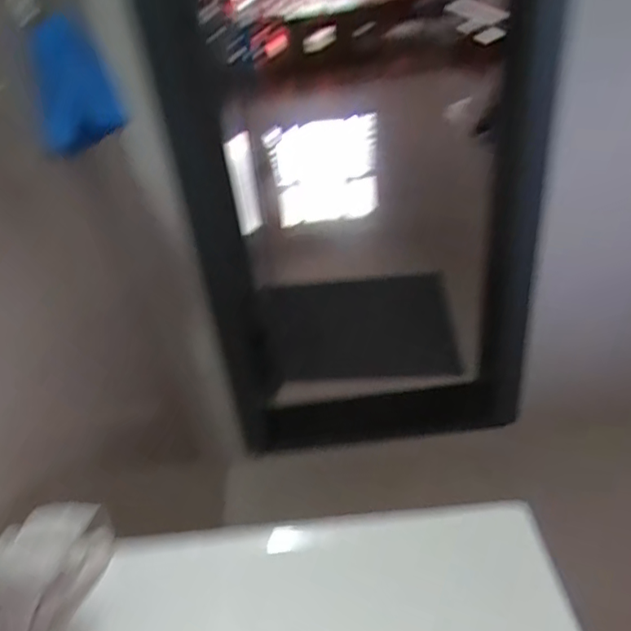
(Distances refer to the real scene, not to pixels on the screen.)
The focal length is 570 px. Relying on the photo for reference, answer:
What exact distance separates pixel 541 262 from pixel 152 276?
35.59 inches

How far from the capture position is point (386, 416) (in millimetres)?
1723

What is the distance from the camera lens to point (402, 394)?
169.0cm

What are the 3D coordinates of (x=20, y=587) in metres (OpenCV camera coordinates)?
(-0.234, 0.216, 0.446)

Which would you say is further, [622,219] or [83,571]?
[622,219]

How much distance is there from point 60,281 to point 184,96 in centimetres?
57.3

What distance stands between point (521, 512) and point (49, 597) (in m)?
0.397

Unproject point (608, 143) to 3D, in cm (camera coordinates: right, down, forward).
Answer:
(44.6, -26.2, 88.8)

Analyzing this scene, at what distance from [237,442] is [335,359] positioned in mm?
357

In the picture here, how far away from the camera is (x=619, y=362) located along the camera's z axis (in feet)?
4.908

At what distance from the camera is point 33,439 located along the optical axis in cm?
158.9

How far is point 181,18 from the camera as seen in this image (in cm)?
105.2

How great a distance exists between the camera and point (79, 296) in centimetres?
143.5

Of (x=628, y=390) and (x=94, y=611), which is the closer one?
(x=94, y=611)

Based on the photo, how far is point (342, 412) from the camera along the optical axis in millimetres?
1724

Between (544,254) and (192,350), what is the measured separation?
2.856ft

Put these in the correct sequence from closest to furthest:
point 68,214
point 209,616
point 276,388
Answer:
point 209,616 → point 68,214 → point 276,388

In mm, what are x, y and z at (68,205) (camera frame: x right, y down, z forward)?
(-562, -250, 1294)

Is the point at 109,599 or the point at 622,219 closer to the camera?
the point at 109,599

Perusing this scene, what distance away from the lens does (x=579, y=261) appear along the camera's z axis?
128.1 centimetres

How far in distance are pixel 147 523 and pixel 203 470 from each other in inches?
9.55

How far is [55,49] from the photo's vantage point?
2.447ft

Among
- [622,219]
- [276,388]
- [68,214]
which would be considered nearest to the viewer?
[622,219]
